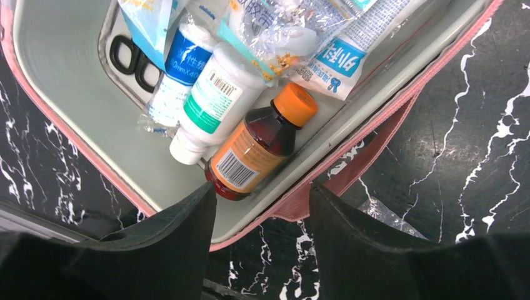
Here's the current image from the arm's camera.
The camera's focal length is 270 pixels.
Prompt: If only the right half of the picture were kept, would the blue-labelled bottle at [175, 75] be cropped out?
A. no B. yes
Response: B

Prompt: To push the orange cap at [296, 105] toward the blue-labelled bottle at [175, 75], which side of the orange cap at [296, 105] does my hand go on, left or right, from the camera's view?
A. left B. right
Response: B

